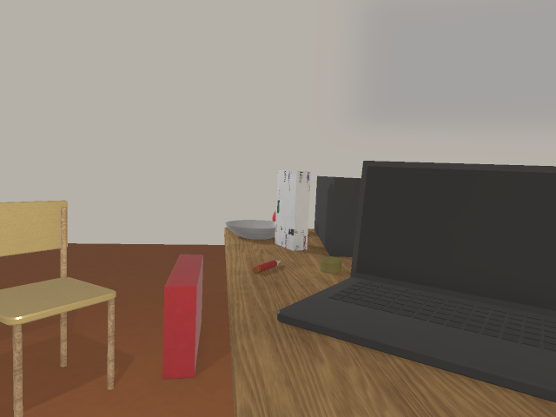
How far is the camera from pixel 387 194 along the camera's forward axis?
0.602 meters

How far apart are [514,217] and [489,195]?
1.71 inches

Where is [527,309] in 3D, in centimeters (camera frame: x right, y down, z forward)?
(32.2, 13.1, 48.1)

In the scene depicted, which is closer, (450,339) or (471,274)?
(450,339)

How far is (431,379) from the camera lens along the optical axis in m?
0.336

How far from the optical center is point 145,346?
7.722ft

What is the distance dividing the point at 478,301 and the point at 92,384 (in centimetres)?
195.9

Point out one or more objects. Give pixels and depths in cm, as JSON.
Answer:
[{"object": "laptop", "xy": [471, 274], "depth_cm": 52.3}, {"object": "bowl", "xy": [251, 231], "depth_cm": 97.7}, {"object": "box", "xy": [292, 209], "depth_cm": 88.6}, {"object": "cylinder", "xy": [330, 265], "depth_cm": 69.3}]

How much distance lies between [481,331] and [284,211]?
0.561 metres

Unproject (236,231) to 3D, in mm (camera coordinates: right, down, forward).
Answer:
(-102, 58, 999)

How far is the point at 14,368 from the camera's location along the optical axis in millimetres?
1555

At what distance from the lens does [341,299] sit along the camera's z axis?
0.513m

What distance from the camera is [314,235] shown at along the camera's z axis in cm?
111.6

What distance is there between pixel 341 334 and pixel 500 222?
0.276 meters

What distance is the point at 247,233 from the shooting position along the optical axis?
0.985 meters

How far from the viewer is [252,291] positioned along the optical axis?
57.7 centimetres
